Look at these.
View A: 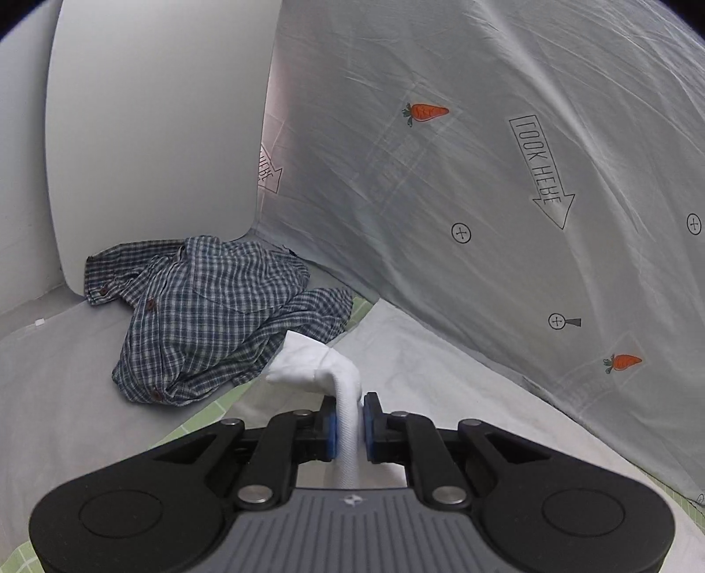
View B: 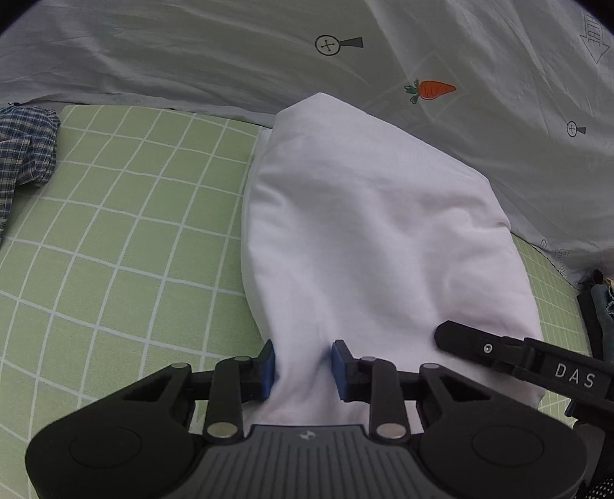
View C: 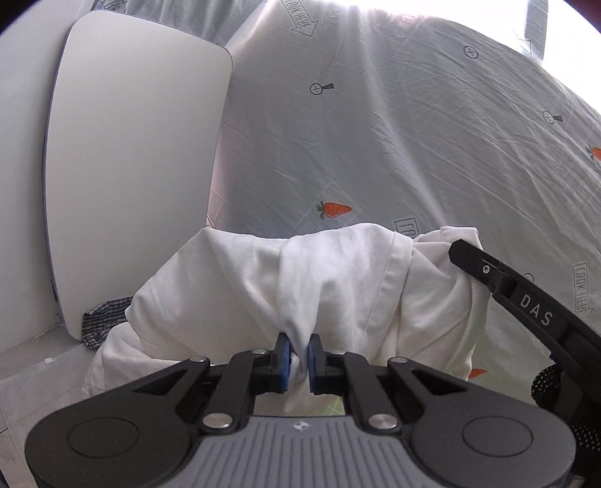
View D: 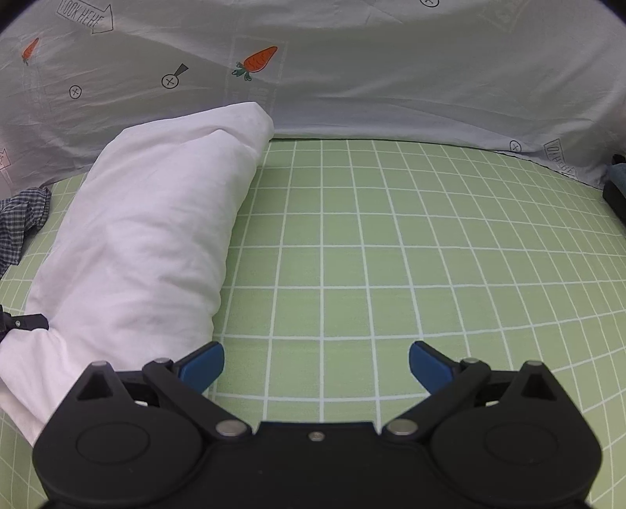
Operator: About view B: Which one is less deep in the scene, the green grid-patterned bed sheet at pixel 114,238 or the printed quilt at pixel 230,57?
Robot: The green grid-patterned bed sheet
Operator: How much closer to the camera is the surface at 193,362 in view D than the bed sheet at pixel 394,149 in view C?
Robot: 33.4 cm
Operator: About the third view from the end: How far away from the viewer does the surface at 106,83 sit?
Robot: Approx. 22.1 cm
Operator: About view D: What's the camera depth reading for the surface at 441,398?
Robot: Approx. 6.5 cm
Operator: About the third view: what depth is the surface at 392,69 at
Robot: Approx. 39.3 cm
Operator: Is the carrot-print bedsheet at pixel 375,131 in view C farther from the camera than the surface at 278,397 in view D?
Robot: Yep
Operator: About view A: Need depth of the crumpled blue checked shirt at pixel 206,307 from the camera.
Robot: Approx. 30.7 cm
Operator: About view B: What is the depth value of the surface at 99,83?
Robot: Approx. 21.7 cm
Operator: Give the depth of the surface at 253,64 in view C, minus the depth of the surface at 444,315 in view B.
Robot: 32.1 cm
